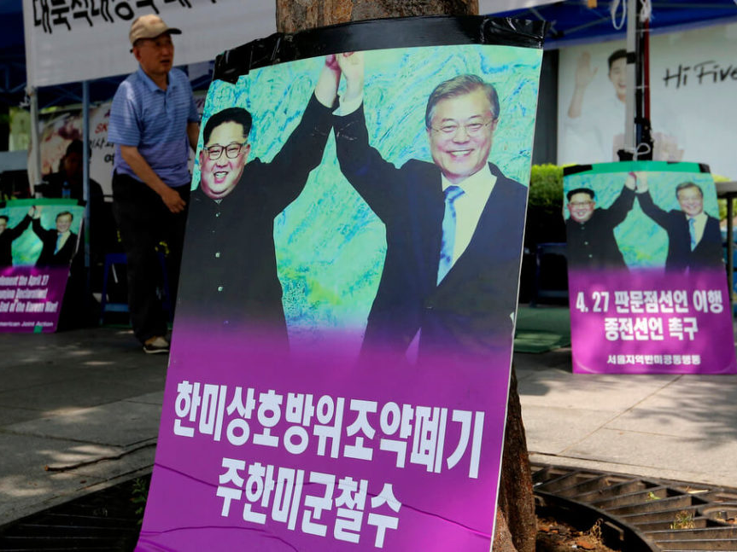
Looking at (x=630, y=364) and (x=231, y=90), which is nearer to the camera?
(x=231, y=90)

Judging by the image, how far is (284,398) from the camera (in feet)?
6.84

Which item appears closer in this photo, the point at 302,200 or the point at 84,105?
the point at 302,200

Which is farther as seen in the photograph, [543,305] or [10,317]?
[543,305]

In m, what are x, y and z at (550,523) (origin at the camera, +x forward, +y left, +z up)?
(2.72, -0.57, -0.78)

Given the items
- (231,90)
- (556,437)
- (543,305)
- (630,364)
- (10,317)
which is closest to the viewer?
(231,90)

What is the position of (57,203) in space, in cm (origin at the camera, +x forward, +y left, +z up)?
(757, 274, 64)

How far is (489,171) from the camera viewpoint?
1980 millimetres

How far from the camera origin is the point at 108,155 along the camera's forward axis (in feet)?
42.1

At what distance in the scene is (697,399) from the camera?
453 cm

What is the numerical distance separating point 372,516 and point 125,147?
4.35m

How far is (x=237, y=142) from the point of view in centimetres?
231

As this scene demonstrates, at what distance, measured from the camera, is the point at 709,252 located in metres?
5.30

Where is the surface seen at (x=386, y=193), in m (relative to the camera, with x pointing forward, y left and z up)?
(2.09, -0.04, 0.20)

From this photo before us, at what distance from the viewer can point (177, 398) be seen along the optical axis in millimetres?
2219

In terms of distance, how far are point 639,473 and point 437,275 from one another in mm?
1633

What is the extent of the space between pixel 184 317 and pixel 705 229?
4.01m

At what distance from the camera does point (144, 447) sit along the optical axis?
3606mm

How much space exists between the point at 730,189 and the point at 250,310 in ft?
16.2

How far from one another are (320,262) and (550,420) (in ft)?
7.64

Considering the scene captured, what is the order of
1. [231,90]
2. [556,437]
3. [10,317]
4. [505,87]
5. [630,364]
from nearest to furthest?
[505,87], [231,90], [556,437], [630,364], [10,317]

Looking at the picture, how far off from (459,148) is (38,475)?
2.15m

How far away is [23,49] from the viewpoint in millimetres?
11134
